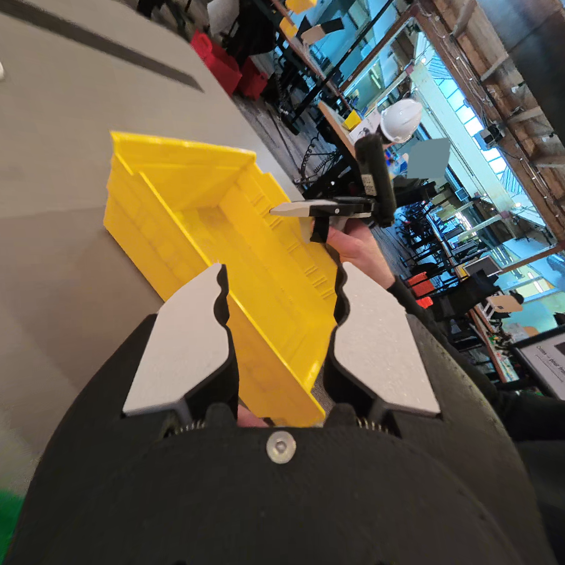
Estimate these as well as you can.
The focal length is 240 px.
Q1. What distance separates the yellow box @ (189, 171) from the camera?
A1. ~0.276 meters

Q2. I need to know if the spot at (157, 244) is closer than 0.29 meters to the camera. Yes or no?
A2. yes

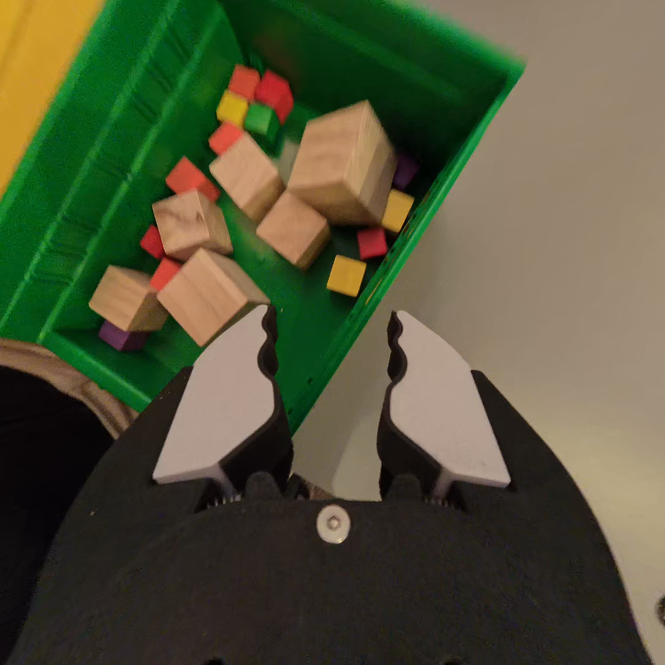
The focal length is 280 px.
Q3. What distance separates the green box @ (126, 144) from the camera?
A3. ~0.191 meters

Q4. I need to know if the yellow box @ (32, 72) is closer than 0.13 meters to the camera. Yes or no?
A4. no

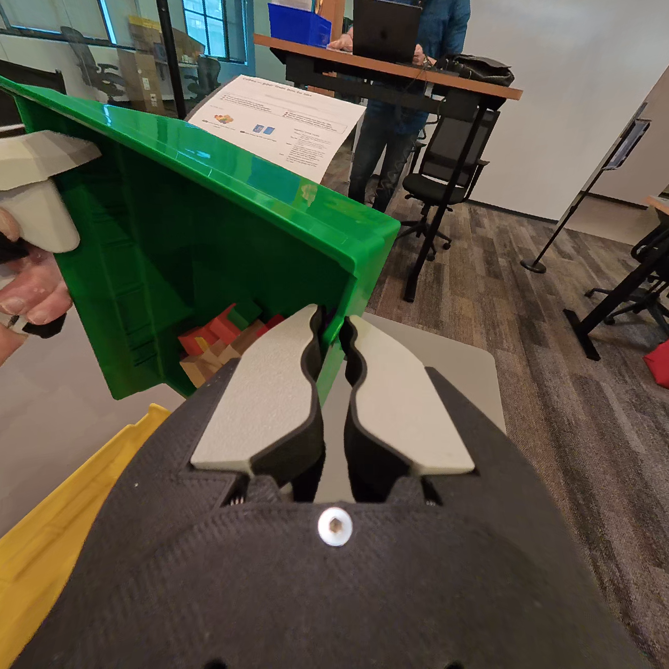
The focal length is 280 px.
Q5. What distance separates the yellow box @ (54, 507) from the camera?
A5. ~0.287 meters

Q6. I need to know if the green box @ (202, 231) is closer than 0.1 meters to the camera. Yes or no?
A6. no

